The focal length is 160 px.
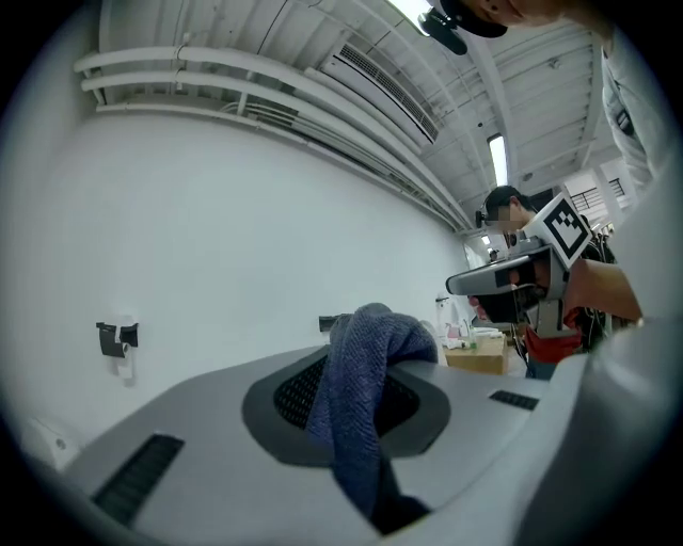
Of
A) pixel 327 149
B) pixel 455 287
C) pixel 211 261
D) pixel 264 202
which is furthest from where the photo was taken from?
pixel 327 149

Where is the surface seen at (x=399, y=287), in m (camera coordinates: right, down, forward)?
(0.561, 0.174, 1.511)

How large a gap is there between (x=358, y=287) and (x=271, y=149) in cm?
125.2

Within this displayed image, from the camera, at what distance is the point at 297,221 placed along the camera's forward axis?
1.008 metres

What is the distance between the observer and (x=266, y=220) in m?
0.883

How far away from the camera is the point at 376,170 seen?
5.514ft

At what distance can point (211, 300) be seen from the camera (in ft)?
2.047

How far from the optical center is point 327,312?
976mm

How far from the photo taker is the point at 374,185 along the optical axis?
1723 mm

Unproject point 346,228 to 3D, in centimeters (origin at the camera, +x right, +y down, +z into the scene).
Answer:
(3.5, -32.8, 126.5)

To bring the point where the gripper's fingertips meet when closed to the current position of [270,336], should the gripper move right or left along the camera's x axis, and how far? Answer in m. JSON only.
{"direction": "left", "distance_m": 0.371}

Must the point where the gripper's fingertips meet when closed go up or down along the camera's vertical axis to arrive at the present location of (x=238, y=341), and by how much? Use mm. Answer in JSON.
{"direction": "down", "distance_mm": 289}

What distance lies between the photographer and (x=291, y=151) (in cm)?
112.0

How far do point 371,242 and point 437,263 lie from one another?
149.9 cm

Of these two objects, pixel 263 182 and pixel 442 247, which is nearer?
pixel 263 182

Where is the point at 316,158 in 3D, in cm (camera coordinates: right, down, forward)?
(-22.9, -100.2, 127.1)

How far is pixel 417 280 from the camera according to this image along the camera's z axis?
1773 millimetres

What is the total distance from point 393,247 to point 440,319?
3.964 ft

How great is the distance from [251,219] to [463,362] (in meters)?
1.736

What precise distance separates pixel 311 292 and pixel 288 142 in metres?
1.265

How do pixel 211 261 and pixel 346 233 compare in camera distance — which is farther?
pixel 346 233

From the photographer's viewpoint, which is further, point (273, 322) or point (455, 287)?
point (273, 322)

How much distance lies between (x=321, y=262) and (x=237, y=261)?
0.506 metres

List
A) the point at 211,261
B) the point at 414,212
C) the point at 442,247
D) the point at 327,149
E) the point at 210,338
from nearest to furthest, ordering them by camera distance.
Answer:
the point at 210,338 → the point at 211,261 → the point at 327,149 → the point at 414,212 → the point at 442,247

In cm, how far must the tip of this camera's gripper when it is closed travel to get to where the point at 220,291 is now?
80.3

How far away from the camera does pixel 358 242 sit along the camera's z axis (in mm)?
1305

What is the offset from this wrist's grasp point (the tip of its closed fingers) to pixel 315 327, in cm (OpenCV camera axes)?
(-16.4, 28.9, 79.5)
